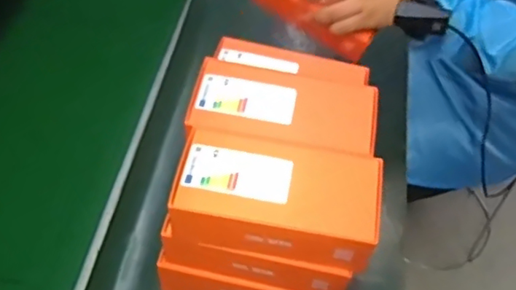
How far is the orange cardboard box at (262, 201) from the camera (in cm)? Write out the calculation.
Edges: (173, 185), (380, 220)
Real span ≈ 20.3 cm
Span in pixels = √((380 - 173)² + (220 - 185)²) = 210 px
Focal length ≈ 570 px
Depth = focal length × real span / span in pixels = 570 × 20.3 / 210 = 55.1 cm
